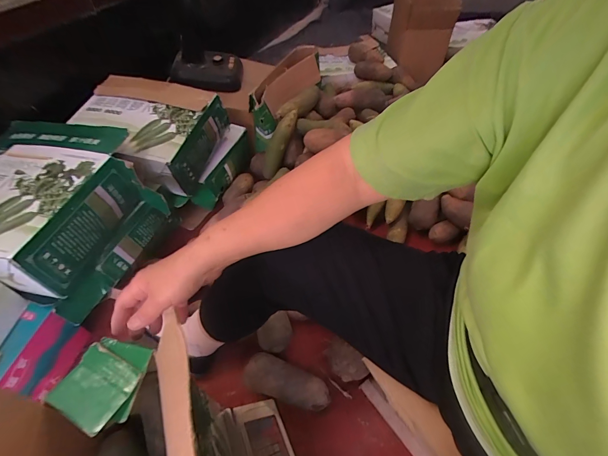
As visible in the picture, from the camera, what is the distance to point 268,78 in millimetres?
1040

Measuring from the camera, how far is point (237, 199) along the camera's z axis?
93.2 cm

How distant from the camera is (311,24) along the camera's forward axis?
2.059m

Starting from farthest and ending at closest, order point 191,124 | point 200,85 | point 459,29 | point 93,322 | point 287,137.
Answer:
1. point 459,29
2. point 200,85
3. point 287,137
4. point 191,124
5. point 93,322

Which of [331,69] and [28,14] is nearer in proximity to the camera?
[28,14]

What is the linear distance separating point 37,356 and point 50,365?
5.5 centimetres

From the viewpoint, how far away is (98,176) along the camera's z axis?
647 mm

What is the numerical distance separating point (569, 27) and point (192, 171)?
2.615ft

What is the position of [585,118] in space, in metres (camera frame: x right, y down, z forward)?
(0.165, -0.065, 0.187)

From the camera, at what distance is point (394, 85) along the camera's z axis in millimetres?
1320

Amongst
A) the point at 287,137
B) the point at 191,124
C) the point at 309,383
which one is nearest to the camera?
the point at 309,383

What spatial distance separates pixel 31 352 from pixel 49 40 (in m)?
0.836

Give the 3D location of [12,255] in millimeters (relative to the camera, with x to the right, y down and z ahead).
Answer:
(-469, 44, 513)

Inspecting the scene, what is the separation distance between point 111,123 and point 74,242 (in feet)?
1.272

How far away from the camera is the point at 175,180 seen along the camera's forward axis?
81.1 cm

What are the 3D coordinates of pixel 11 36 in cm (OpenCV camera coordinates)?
(-71.1, -46.4, 77.4)

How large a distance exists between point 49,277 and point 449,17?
1555 mm

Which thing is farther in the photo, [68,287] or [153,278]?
[68,287]

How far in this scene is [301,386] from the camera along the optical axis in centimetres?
59.4

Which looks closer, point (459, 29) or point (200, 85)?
point (200, 85)

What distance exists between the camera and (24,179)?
0.633 meters

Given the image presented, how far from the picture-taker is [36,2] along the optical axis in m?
0.765

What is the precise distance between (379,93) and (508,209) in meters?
1.140
